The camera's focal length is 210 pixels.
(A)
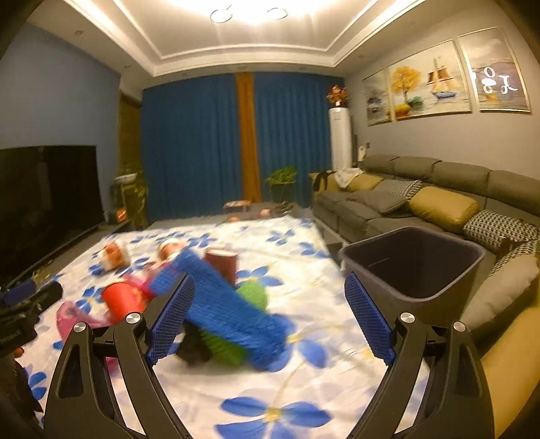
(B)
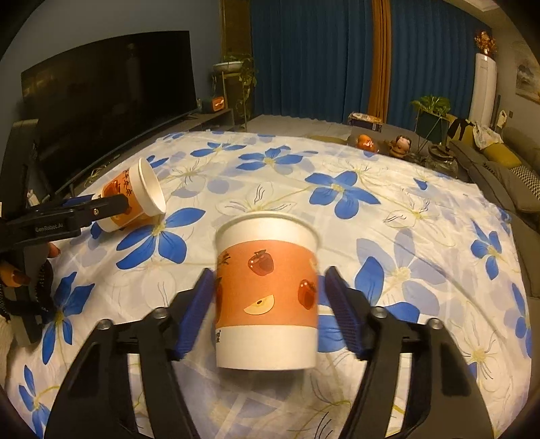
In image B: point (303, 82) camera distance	2.45 meters
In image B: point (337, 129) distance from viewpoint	2.41 meters
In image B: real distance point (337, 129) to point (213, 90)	1.60 meters
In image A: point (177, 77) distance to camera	2.57 meters
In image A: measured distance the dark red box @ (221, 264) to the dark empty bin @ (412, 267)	0.41 meters
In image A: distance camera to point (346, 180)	2.57 meters
